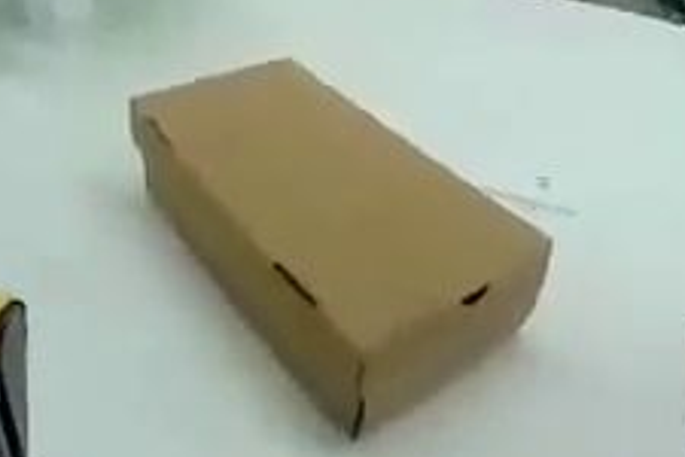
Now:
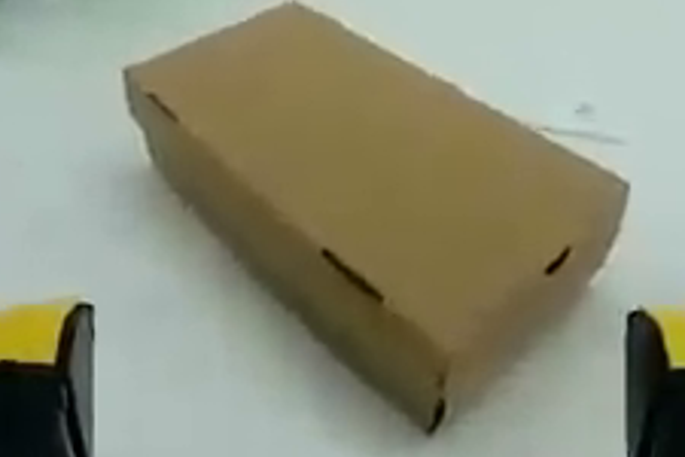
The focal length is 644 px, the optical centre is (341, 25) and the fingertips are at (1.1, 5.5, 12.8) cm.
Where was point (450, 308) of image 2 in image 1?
[372, 318]
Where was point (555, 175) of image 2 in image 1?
[485, 225]
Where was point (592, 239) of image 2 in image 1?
[515, 285]
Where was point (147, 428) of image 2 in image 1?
[102, 415]
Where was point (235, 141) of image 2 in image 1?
[216, 168]
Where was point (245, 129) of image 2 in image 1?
[225, 159]
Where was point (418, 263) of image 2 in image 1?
[351, 278]
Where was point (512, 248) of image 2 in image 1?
[438, 281]
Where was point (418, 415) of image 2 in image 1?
[343, 421]
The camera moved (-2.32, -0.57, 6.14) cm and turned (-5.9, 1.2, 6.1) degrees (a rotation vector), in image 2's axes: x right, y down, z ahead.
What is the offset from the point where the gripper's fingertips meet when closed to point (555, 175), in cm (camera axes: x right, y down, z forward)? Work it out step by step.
Match in image 1: (485, 225)
Lens distortion: noticeable, but triangulation still works here
Without the rotation = (485, 225) rotated by (5.9, -1.2, -6.1) degrees = (484, 139)
Shift in x = 484 - 555 = -71 px
Pixels from centre = 484 - 341 = 143 px
Depth = (focal length * move right - pixels from centre * move ahead) / shift = (644 * (-2.32) - 143 * 6.14) / (-71) = (-1494.08 - 878.02) / (-71) = -2372.1 / (-71) = 33.4 cm
Right of the camera ~ 11.8 cm
Down from the camera ~ 8.3 cm
Offset = (right, down, depth) - fingertips = (11.8, 8.3, 33.4) - (1.1, 5.5, 12.8) = (10.7, 2.8, 20.6) cm
Between the fingers? no
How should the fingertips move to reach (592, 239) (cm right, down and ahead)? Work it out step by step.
Match in image 1: (515, 285)
Lens distortion: too large to triangulate
Depth by eye ~ 30.2 cm
Right of the camera ~ 12.9 cm
Down from the camera ~ 11.1 cm
Offset = (right, down, depth) - fingertips = (12.9, 11.1, 30.2) - (1.1, 5.5, 12.8) = (11.8, 5.6, 17.4) cm
Between the fingers? no
